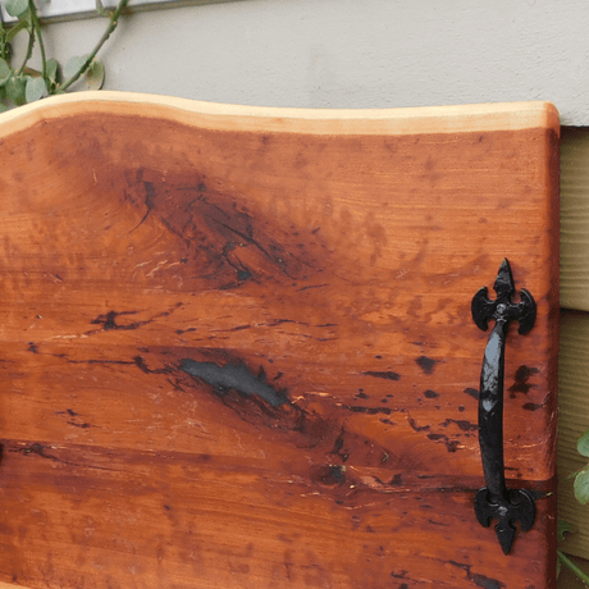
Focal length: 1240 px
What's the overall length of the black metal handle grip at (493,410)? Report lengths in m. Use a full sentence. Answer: The physical length of the black metal handle grip at (493,410) comes to roughly 0.195 m.
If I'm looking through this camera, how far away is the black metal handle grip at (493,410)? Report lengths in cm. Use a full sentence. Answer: From where the picture was taken, the black metal handle grip at (493,410) is about 81.0 cm away.
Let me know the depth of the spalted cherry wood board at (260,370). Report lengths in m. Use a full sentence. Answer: In this image, the depth of the spalted cherry wood board at (260,370) is roughly 0.919 m.
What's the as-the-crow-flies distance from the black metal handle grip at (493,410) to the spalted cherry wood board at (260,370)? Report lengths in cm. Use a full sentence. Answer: The real-world distance between the black metal handle grip at (493,410) and the spalted cherry wood board at (260,370) is approximately 18.9 cm.
